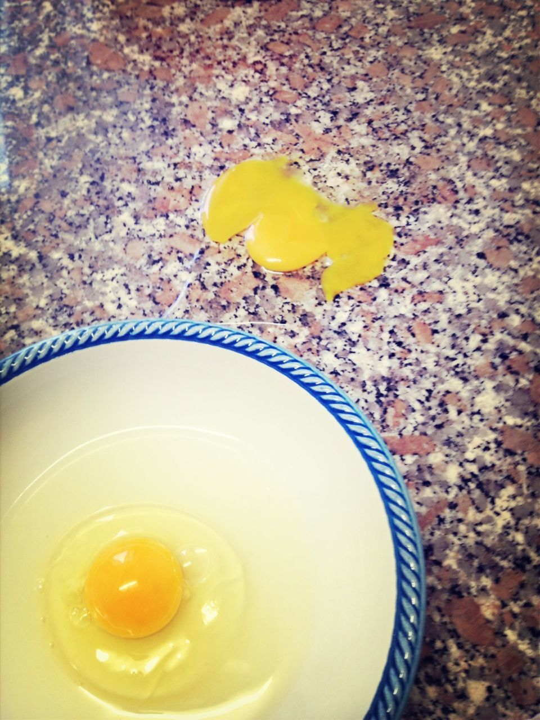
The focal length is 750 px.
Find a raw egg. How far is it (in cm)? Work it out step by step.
Location: (147, 607)
Opposite edges: (80, 526), (223, 698)
Apparent span = √((223 − 80)² + (698 − 526)²) = 224 px
Actual span ≈ 8.3 cm
Distance = focal length × actual span ÷ apparent span = 750 × 8.3 ÷ 224 = 27.8 cm
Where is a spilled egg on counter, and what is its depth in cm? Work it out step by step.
Location: (296, 224)
Opposite edges: (210, 189), (385, 261)
Apparent span = √((385 − 210)² + (261 − 189)²) = 189 px
Actual span ≈ 8.9 cm
Distance = focal length × actual span ÷ apparent span = 750 × 8.9 ÷ 189 = 35.3 cm
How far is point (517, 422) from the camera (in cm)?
31.3
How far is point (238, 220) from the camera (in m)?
0.352
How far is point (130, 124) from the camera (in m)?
0.373
